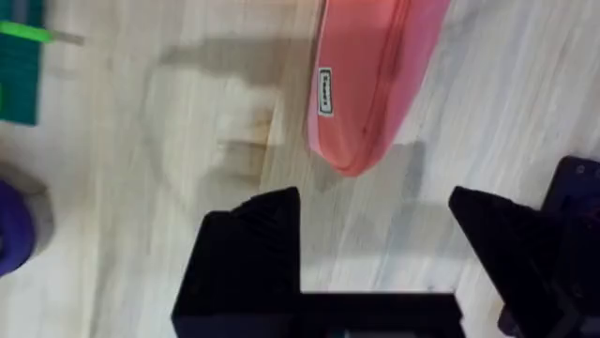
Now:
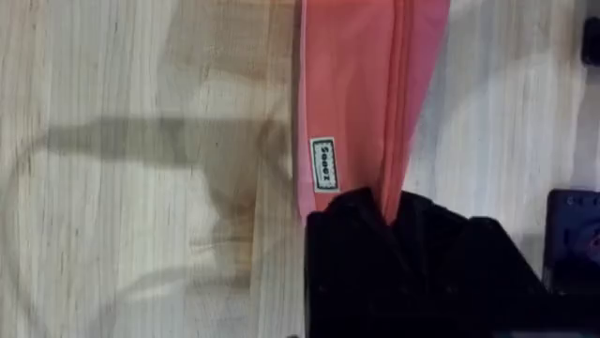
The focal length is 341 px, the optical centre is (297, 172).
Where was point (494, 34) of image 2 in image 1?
out of view
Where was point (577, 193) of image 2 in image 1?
[593, 164]
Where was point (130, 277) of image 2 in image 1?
[172, 158]
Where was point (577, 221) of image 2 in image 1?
[583, 190]
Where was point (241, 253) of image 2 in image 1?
[256, 156]
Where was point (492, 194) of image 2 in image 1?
[497, 149]
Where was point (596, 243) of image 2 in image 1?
[597, 215]
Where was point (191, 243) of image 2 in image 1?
[218, 142]
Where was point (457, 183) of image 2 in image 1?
[462, 133]
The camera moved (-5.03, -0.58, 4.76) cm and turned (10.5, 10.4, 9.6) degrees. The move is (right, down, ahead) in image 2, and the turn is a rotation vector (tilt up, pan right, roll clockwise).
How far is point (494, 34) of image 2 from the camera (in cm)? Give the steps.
Same point in image 1: out of view, so can't triangulate
Depth by eye ≈ 31.3 cm
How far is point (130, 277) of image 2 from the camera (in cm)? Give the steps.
Same point in image 1: (172, 158)
Lens distortion: small
With the camera's turn undone = (172, 158) rotated by (-10.5, -10.4, -9.6) degrees = (98, 251)
Disparity in x = 98 - 130 = -32 px
Pixels from centre = 98 - 297 = -199 px
Depth = (focal length × move right - pixels from centre × move ahead) / disparity = (341 × (-5.03) - (-199) × 4.76) / (-32) = (-1715.23 - (-947.24)) / (-32) = -767.99 / (-32) = 24.0 cm
